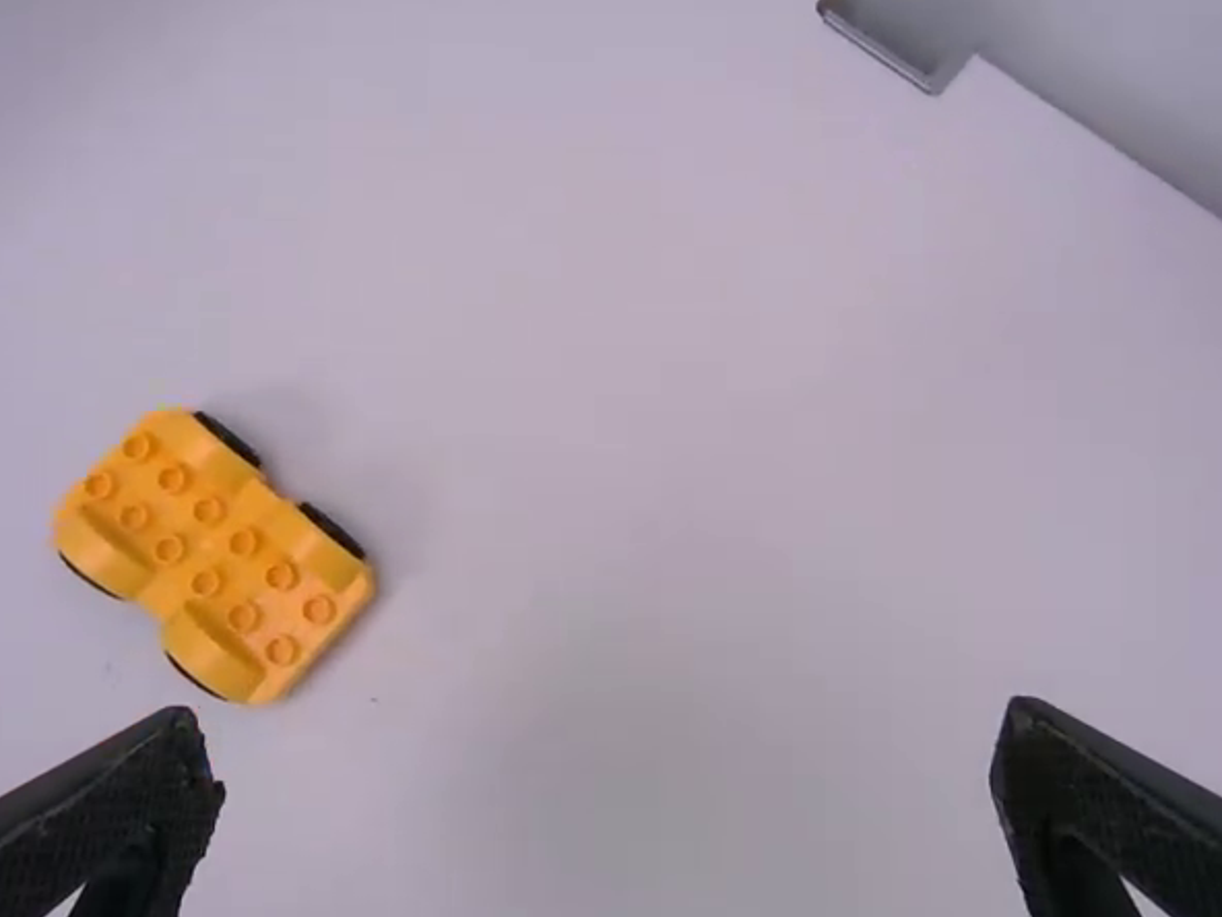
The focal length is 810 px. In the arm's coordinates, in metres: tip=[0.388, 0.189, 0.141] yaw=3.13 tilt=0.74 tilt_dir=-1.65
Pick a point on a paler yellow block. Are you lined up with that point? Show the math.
Paler yellow block: pixel (174, 525)
Where the gripper would land if lowered vertically: (574, 714)
Offset right in the image ~ -0.126 m
Offset up in the image ~ 0.059 m
Image right, in the arm's axes = (cos(yaw), sin(yaw)) = (cos(3.13), sin(3.13)) = (-1.000, 0.012)
Image up, in the arm's axes = (-sin(yaw), cos(yaw)) = (-0.012, -1.000)
Move = offset right * image right + offset up * image up = -0.126 * (-1.000, 0.012) + 0.059 * (-0.012, -1.000) = (0.125, -0.061) m
Goal = tip + move = (0.388, 0.189) + (0.125, -0.061) = (0.513, 0.128) m
Length of the move = sqrt(0.125**2 + (-0.061)**2) = 0.139 m
Lined up (within 0.02 m)? 0.139 >= 0.02, so no
